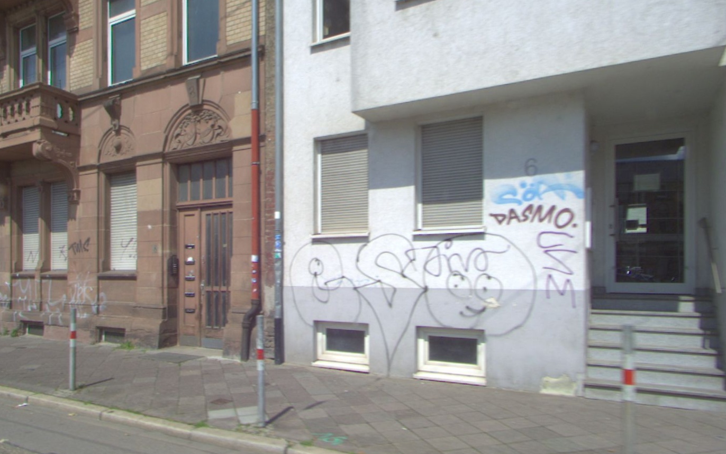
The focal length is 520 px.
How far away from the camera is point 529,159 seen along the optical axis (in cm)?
651

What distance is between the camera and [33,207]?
11.6 m

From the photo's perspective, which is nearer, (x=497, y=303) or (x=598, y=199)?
(x=497, y=303)

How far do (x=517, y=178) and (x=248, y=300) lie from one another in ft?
14.6

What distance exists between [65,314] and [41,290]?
46.1 inches

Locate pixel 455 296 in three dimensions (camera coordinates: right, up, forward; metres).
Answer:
(1.18, -0.87, 6.79)

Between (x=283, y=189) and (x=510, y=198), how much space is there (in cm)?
342

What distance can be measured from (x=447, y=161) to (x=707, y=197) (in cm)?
344

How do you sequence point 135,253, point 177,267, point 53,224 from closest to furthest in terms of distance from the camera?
point 177,267 < point 135,253 < point 53,224

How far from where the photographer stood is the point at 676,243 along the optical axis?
33.9 feet

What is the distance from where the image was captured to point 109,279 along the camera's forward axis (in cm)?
995

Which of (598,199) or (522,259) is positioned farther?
(598,199)

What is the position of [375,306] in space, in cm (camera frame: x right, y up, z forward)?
(17, -107, 727)

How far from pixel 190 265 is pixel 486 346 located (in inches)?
219

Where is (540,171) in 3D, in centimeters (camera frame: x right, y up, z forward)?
(210, 63, 646)

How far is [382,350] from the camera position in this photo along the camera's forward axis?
23.5 ft

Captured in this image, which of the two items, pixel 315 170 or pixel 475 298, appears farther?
pixel 315 170

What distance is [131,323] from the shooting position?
9.36 meters

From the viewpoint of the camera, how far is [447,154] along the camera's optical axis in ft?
23.4

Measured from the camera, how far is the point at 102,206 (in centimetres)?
1019

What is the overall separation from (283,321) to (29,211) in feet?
25.4

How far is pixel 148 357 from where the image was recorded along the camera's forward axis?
819 centimetres

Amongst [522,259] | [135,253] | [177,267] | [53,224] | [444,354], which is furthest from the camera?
[53,224]
